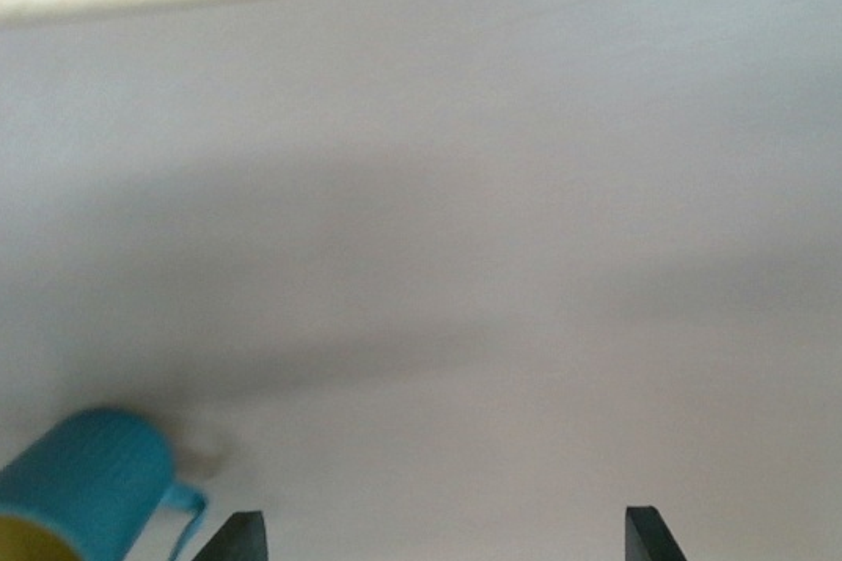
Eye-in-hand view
> Looking at this frame, how far are the fingertips from the cup, in centimeters? Number only.
22.6
